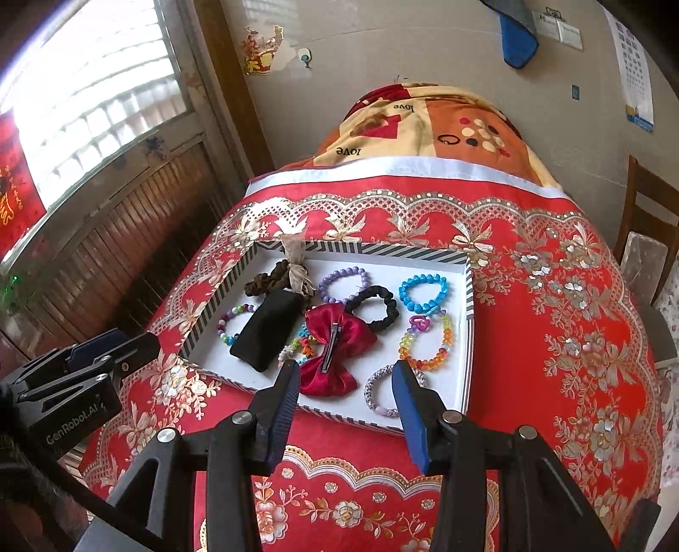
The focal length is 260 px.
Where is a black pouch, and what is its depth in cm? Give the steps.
Location: (265, 334)
Endpoints: (247, 363), (292, 291)
Apparent size = √((292 − 247)² + (363 − 291)²) = 85 px
True size ≈ 10.3 cm
Depth = focal length × true size ÷ apparent size = 260 × 10.3 ÷ 85 = 31.5 cm
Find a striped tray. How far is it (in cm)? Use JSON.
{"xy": [390, 265], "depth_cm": 36.1}
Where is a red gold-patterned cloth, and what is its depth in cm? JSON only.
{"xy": [562, 357], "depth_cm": 22.1}
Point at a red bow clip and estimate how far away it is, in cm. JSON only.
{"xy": [345, 336], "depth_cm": 27.7}
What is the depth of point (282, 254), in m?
0.411
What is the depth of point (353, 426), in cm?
23.4
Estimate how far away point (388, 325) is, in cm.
29.2
